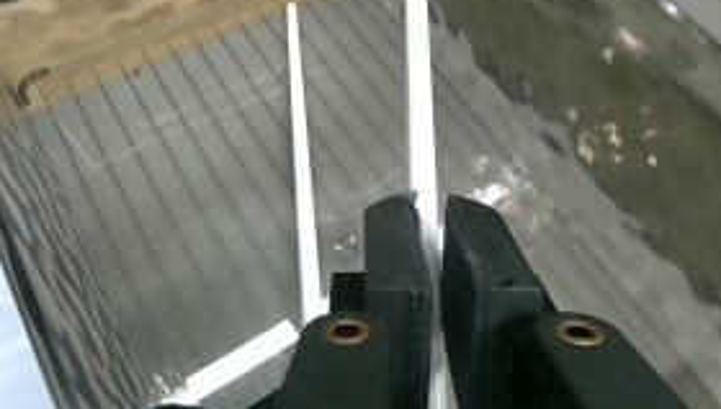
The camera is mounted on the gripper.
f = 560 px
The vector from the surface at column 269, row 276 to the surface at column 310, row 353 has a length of 12cm.
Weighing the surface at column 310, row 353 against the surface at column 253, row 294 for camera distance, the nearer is the surface at column 310, row 353.
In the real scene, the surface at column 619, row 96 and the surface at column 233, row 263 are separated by 13cm, point to point.
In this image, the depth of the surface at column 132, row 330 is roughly 18cm.
